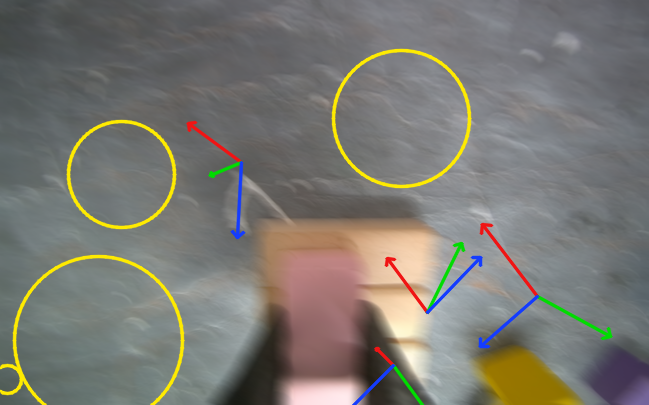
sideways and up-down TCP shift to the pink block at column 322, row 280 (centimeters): right: 0.0; up: 2.5
